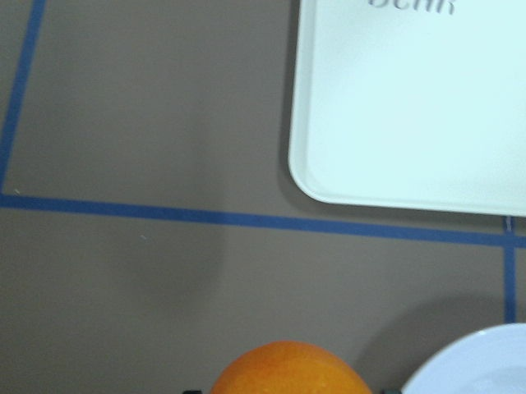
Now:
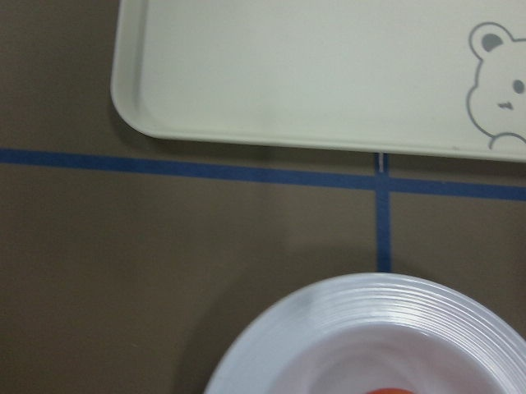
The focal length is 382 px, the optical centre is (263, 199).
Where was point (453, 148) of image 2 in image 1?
out of view
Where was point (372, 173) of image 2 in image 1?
[500, 232]
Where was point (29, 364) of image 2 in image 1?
out of view
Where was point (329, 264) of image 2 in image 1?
[469, 312]
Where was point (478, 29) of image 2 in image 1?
out of view
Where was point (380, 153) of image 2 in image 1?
[509, 216]
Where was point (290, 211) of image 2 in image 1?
[435, 265]
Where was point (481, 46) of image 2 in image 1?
out of view
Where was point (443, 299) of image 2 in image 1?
out of view
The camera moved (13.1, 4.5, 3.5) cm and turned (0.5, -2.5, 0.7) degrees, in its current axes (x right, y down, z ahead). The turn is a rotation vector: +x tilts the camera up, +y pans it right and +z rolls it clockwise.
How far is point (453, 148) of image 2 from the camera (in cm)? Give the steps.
In image 1: out of view, so can't triangulate
Estimated depth ≈ 26.6 cm
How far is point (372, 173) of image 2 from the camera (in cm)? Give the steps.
In image 1: (500, 232)
Lens distortion: small
With the camera's turn undone = (500, 232) rotated by (-0.5, 2.5, -0.7) degrees = (524, 233)
Parallax in x = 524 - 372 = 152 px
Pixels from centre = 524 - 263 = 261 px
Depth = (focal length * move right - pixels from centre * move ahead) / parallax = (382 * 13.1 - 261 * 3.5) / 152 = (5004.2 - 913.5) / 152 = 4090.7 / 152 = 26.9 cm
